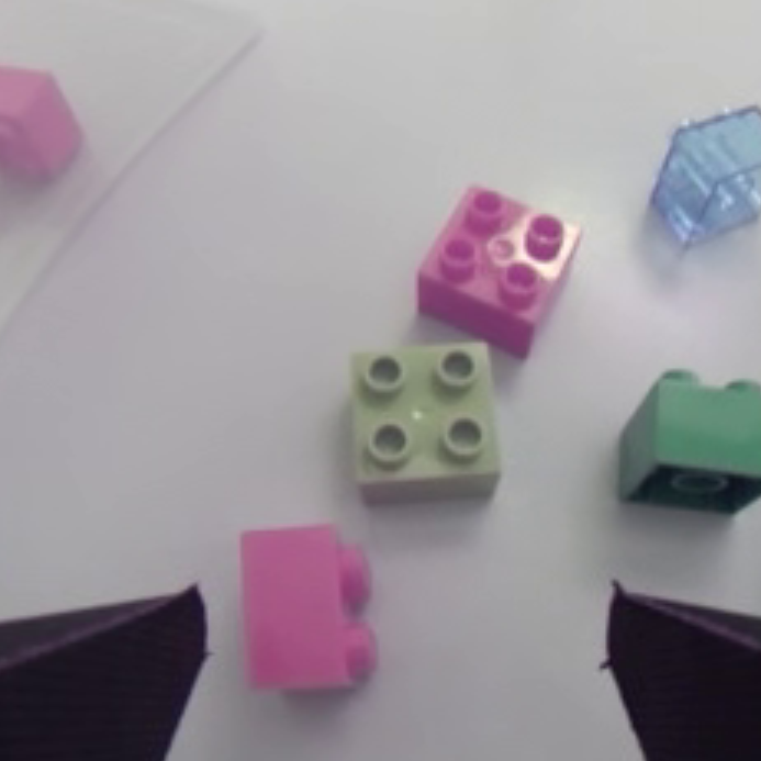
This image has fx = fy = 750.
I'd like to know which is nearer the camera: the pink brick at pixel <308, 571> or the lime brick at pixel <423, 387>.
pink brick
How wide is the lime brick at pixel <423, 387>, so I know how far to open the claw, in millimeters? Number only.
30
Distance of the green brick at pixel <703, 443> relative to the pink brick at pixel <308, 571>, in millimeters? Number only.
85
